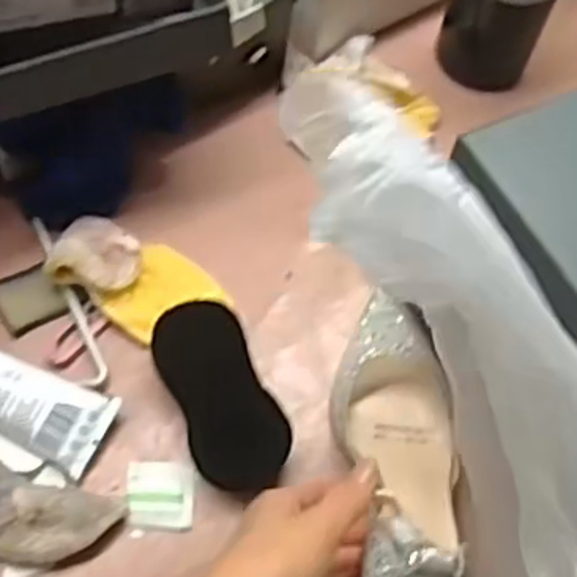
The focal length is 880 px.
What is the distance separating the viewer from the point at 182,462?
0.571 m

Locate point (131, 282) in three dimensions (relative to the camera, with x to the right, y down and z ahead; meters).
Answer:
(-0.110, -0.003, 0.615)

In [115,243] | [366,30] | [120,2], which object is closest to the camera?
[120,2]

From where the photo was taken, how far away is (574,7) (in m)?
0.838

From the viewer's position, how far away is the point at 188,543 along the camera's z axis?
546 mm

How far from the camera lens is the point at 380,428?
581mm

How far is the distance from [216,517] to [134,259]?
19.1cm

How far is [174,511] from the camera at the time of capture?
554 mm

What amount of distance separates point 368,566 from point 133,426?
20.4cm

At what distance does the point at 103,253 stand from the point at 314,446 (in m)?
0.198

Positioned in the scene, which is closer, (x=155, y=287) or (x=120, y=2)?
(x=120, y=2)

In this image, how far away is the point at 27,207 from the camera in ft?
2.138

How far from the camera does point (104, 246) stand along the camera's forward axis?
61.3cm

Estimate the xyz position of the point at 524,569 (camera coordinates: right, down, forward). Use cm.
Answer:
(9.2, 11.1, 34.2)

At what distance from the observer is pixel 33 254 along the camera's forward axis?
640 millimetres

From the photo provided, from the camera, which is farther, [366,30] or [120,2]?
[366,30]

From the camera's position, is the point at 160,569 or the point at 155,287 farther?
the point at 155,287

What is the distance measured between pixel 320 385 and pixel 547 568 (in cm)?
29.1

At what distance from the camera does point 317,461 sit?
58.2 centimetres

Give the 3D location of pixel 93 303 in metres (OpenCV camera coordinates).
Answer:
(-0.137, 0.011, 0.613)

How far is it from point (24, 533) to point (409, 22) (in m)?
0.507

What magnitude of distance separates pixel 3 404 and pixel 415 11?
45.7 cm

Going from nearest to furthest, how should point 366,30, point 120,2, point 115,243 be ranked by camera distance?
point 120,2, point 115,243, point 366,30
